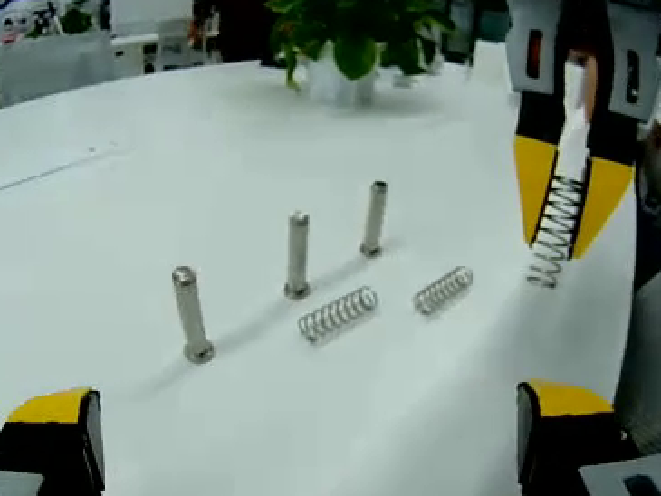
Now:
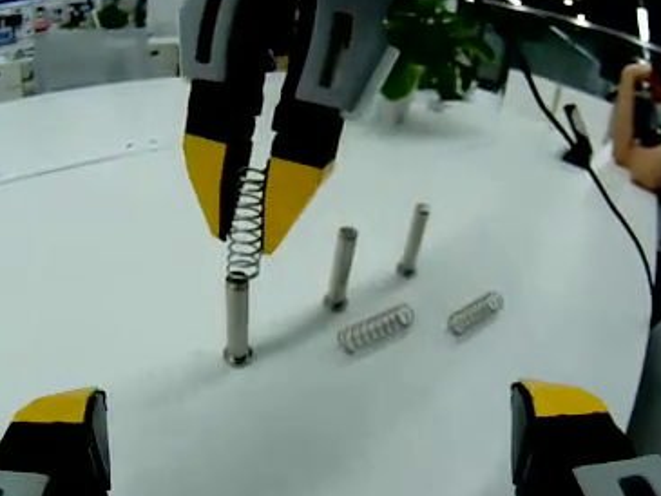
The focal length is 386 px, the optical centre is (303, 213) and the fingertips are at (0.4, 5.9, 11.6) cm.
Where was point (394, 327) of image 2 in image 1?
[357, 311]
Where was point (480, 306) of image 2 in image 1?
[449, 283]
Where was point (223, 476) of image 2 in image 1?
[193, 470]
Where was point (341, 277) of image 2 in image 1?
[298, 264]
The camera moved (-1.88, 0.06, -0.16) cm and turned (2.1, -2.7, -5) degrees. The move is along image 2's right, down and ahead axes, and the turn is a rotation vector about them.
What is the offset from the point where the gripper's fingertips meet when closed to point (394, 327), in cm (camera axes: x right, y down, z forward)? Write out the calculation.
Same point in image 1: (357, 311)
Lens distortion: too large to triangulate
Depth ≈ 24.0 cm
Right of the camera ≈ 6.0 cm
Down from the camera ≈ 7.5 cm
Offset = (right, down, depth) - fingertips = (6.0, 7.5, 24.0) - (0.4, 5.9, 11.6) = (5.6, 1.6, 12.4) cm
Between the fingers? no
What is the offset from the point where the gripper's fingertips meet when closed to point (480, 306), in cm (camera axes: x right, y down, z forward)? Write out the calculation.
Same point in image 1: (449, 283)
Lens distortion: too large to triangulate
Depth ≈ 25.3 cm
Right of the camera ≈ 12.8 cm
Down from the camera ≈ 6.8 cm
Offset = (right, down, depth) - fingertips = (12.8, 6.8, 25.3) - (0.4, 5.9, 11.6) = (12.4, 0.9, 13.7) cm
Between the fingers? no
